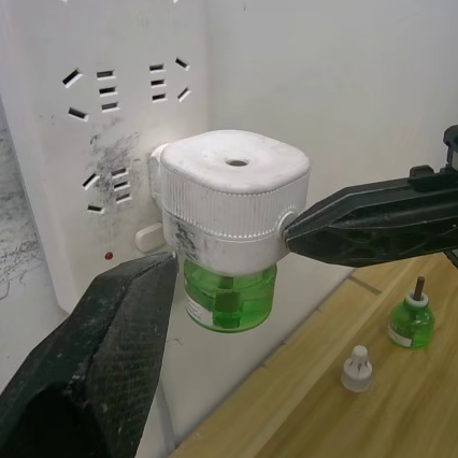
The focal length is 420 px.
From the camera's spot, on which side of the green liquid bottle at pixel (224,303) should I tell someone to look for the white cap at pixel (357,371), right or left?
right

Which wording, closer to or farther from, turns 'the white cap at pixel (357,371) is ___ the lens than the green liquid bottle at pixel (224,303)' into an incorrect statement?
closer to

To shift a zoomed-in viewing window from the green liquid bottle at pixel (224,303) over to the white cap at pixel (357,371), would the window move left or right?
right

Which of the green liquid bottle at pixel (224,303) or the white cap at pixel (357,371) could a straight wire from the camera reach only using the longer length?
the white cap

